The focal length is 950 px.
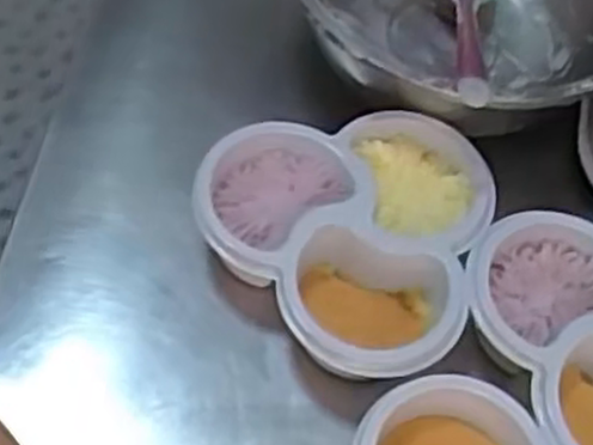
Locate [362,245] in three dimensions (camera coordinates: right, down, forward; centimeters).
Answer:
(3.1, 1.1, 44.9)

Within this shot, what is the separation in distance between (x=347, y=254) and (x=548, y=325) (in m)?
0.101

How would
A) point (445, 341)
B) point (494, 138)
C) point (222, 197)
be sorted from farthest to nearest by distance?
point (494, 138) > point (222, 197) > point (445, 341)

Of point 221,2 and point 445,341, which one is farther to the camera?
point 221,2

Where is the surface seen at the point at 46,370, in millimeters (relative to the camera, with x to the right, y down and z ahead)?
(-113, 67, 434)

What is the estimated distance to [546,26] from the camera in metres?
0.569

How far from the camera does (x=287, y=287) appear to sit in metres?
0.426

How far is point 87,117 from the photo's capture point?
0.523m

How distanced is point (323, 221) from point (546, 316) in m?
0.116

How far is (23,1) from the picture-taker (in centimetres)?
154.9

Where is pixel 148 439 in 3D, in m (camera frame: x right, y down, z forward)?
(-0.066, 0.097, 0.427)

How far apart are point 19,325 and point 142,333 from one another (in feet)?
0.184

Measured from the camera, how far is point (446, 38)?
0.564 m

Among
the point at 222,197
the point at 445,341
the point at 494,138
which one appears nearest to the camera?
the point at 445,341

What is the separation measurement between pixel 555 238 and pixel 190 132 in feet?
0.669

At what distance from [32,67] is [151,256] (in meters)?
1.111

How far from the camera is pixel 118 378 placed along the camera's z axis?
17.22 inches

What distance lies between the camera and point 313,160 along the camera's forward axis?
0.477 metres

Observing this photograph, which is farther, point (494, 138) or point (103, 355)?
point (494, 138)

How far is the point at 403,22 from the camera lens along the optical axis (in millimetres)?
574

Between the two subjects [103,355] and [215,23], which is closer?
[103,355]

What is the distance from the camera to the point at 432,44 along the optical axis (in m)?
0.565

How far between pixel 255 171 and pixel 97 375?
0.416ft
